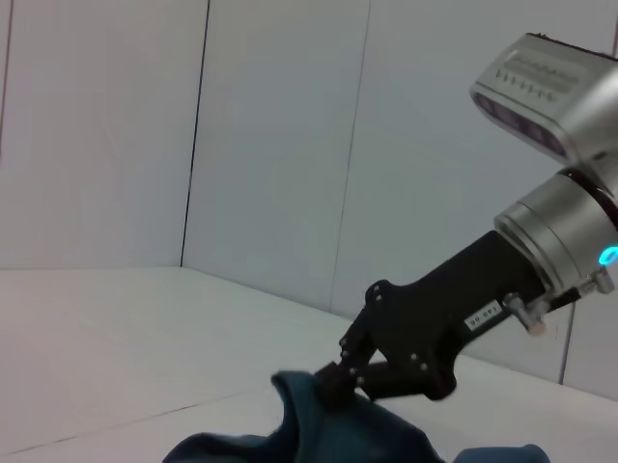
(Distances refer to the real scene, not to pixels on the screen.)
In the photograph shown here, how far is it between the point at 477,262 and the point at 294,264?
72.6cm

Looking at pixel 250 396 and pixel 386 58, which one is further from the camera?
pixel 386 58

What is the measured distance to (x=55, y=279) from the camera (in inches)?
38.13

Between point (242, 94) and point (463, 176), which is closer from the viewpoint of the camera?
point (463, 176)

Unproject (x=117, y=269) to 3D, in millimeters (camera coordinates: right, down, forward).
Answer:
(-353, 65, 1124)

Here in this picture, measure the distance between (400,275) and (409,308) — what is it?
0.572 metres

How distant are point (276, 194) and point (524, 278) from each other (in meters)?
0.784

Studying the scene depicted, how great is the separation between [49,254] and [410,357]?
0.843m

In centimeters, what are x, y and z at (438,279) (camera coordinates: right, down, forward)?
(8.6, 2.8, 37.1)

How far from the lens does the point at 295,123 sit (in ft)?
3.534

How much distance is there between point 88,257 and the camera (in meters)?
1.088

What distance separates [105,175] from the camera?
3.574 feet

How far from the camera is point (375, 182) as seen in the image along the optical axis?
971mm

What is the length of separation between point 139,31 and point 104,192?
12.03 inches

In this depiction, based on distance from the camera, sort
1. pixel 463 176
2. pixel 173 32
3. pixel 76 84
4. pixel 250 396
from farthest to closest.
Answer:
pixel 173 32 > pixel 76 84 > pixel 463 176 > pixel 250 396

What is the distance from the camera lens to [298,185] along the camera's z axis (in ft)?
3.510

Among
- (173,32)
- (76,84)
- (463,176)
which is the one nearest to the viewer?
(463,176)

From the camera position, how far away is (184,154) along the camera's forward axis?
1221 millimetres

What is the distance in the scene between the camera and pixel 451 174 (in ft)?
2.906

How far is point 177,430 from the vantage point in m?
0.485

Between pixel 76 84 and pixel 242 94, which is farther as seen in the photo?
pixel 242 94

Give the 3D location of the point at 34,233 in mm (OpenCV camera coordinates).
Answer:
(-454, -3, 1004)

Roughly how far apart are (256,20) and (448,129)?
47.0 centimetres
